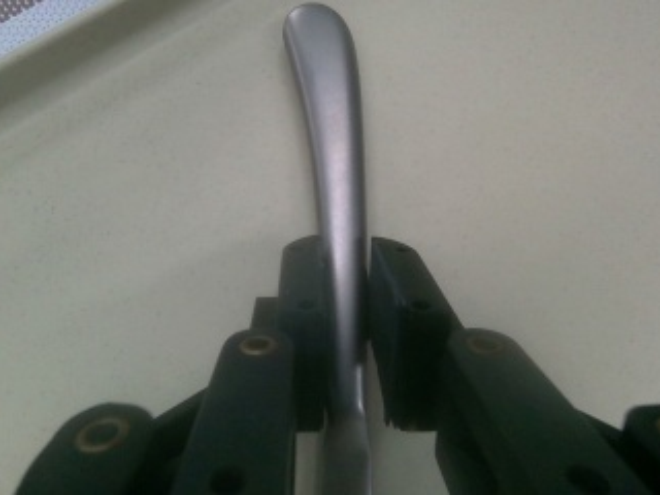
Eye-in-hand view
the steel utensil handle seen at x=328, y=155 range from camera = 10.0 cm
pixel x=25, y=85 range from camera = 11.1 cm
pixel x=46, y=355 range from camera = 10.4 cm
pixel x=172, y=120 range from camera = 12.0 cm
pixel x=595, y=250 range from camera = 13.3 cm
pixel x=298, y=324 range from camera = 7.4 cm
